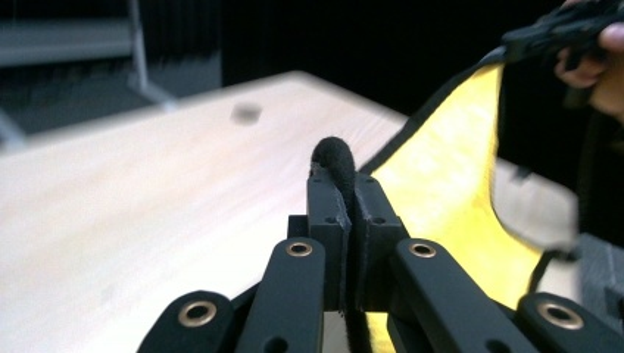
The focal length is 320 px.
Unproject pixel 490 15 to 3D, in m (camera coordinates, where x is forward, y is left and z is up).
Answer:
(0.768, -0.433, 0.391)

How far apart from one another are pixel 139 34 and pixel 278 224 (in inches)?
81.29

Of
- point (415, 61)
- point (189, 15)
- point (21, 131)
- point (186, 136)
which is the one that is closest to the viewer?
point (186, 136)

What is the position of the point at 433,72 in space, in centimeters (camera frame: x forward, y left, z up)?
(90.1, -34.3, 29.5)

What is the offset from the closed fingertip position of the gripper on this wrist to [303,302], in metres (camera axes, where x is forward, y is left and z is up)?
(-0.058, 0.011, -0.014)

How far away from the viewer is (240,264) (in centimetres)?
30.6

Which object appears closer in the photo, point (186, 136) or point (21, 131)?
point (186, 136)

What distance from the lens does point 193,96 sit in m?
2.114

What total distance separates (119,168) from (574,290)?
1.767ft

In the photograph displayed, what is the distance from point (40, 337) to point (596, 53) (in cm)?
54.4

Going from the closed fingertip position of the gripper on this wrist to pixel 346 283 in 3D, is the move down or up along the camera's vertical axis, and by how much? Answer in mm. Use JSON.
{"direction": "down", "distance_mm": 21}

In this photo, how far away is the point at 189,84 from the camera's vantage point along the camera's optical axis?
7.369 feet

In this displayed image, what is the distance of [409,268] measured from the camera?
2.56 inches

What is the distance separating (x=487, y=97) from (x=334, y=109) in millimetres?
373

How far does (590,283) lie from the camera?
0.360m

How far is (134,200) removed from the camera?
0.347 meters

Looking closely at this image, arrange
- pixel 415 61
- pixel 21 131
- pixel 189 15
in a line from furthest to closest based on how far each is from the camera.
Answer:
1. pixel 189 15
2. pixel 21 131
3. pixel 415 61

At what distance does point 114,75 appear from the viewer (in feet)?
7.029

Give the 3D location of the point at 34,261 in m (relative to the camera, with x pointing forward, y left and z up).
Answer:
(0.271, 0.238, -0.072)

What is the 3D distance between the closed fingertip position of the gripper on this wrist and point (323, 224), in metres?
0.035

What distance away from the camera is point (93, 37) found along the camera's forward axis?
70.55 inches

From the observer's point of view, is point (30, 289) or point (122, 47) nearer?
point (30, 289)

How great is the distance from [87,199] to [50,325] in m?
0.143

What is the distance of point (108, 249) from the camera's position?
11.52 inches

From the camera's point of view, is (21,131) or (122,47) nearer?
(21,131)

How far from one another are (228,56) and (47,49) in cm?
100.3

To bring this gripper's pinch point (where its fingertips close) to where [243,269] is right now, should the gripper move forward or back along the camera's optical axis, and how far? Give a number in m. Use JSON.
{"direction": "forward", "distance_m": 0.188}
